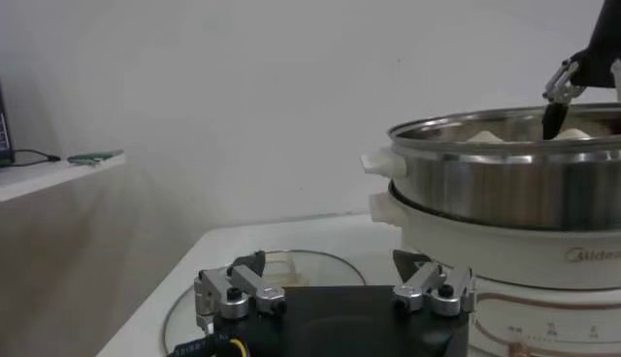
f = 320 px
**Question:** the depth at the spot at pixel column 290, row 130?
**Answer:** roughly 70 centimeters

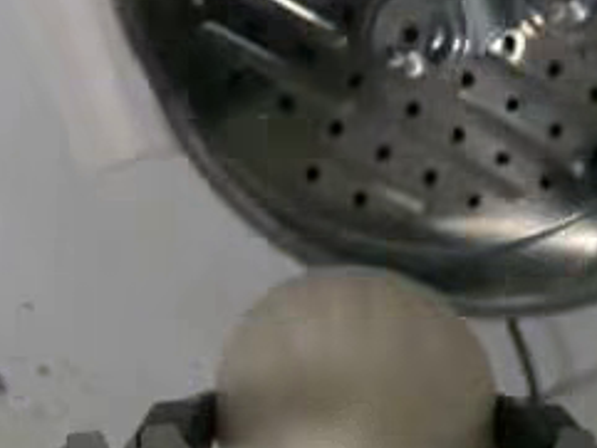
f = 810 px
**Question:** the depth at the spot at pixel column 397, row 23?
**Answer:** roughly 35 centimeters

